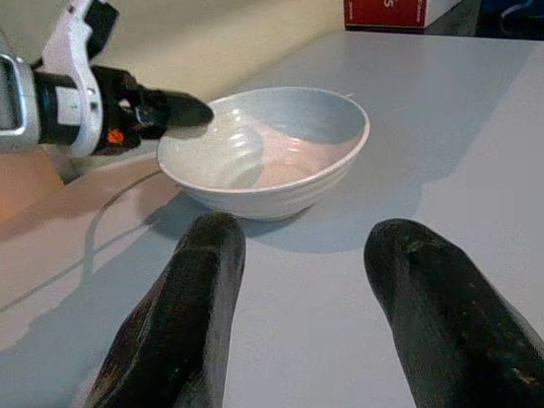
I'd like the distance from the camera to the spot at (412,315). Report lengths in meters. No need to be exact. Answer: 0.08 m
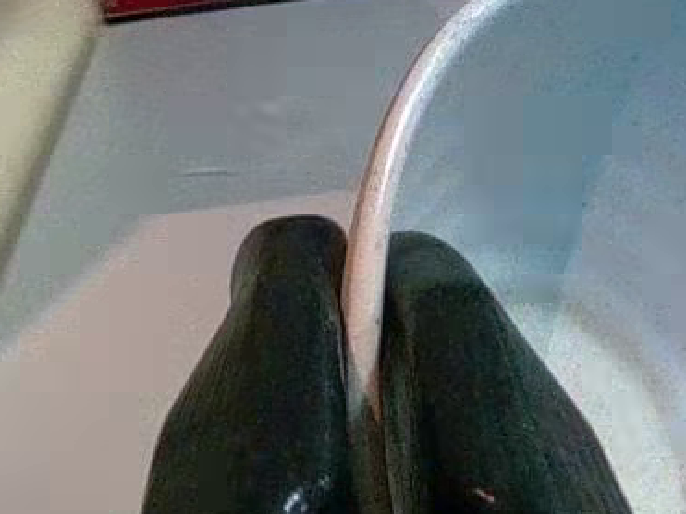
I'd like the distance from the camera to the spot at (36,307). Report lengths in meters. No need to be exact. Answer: 0.36 m
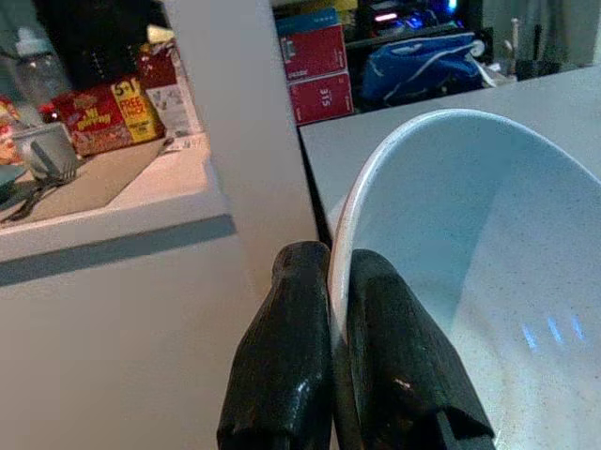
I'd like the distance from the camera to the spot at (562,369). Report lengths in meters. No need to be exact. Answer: 0.15 m
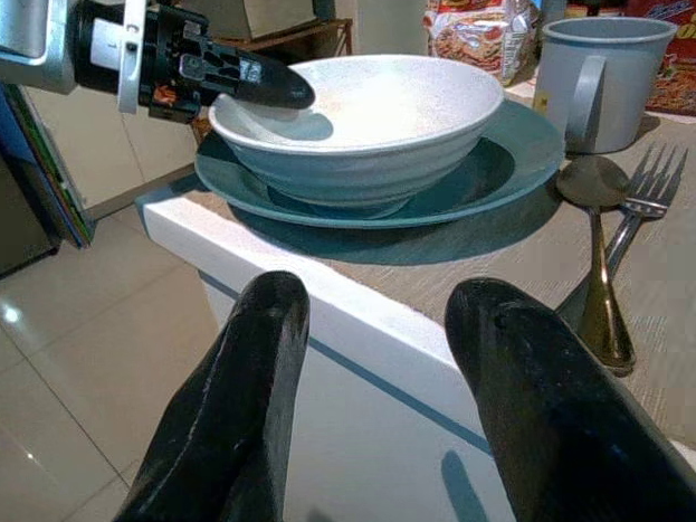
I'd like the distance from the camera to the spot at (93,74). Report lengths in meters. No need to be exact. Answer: 0.24 m
